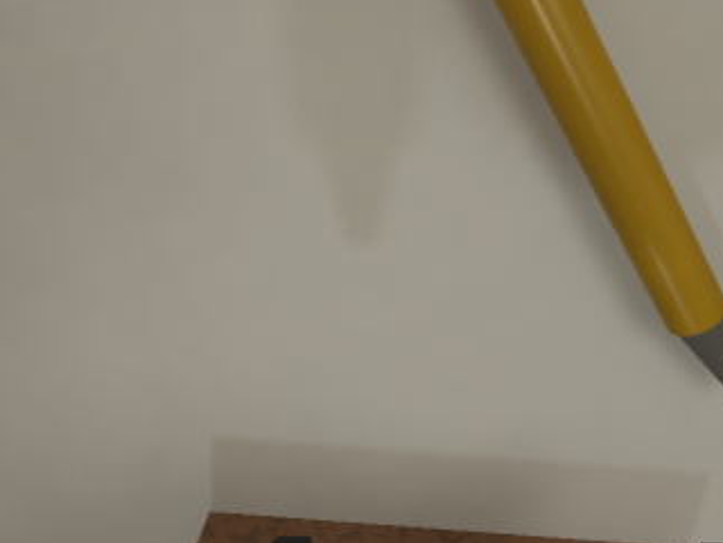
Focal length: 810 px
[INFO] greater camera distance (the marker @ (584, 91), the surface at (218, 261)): The surface at (218, 261)
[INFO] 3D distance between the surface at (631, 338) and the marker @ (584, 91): 65 millimeters
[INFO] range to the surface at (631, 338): 181 millimeters
